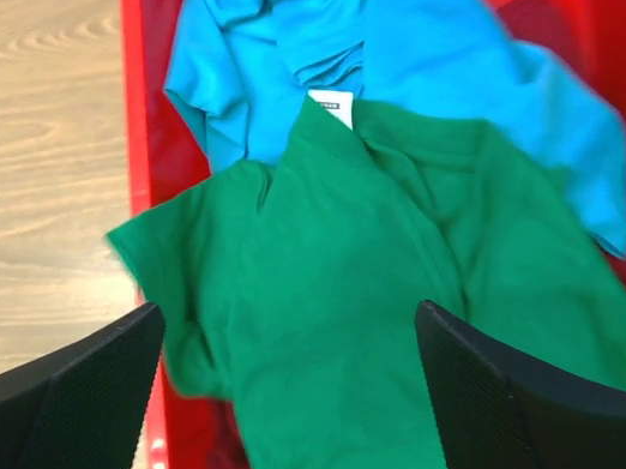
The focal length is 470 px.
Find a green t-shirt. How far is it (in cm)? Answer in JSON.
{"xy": [290, 274], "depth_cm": 25.0}
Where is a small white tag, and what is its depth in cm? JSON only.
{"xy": [338, 102], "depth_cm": 26.3}
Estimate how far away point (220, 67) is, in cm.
30.6
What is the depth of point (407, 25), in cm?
28.2
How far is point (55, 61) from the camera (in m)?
0.376
